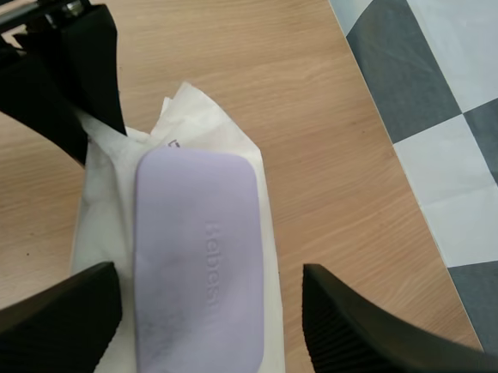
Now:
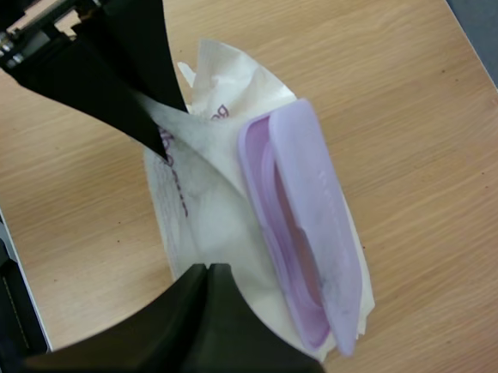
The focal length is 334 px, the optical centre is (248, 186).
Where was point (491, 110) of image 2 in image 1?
[388, 160]
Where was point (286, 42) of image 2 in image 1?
[223, 77]
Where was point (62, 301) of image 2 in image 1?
out of view
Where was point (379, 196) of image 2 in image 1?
[295, 226]
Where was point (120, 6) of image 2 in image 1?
moved
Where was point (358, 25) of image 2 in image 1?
[287, 73]
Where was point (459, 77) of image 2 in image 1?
[365, 130]
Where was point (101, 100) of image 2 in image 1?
[48, 106]
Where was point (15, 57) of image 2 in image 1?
moved
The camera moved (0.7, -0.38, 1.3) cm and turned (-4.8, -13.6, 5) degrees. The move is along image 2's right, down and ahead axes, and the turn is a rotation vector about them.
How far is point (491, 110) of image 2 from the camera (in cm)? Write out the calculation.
Match in image 1: (388, 160)
Lens distortion: small
With the camera's turn undone = (388, 160) rotated by (4.8, 13.6, -5) degrees = (492, 108)
Shift in y = 108 - 110 = -2 px, too small to triangulate
Depth ≈ 31.7 cm
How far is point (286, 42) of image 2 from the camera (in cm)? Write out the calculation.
Match in image 1: (223, 77)
Lens distortion: small
With the camera's turn undone = (223, 77) rotated by (4.8, 13.6, -5) degrees = (292, 43)
Shift in x = 292 - 286 = 6 px, too small to triangulate
Depth ≈ 30.3 cm
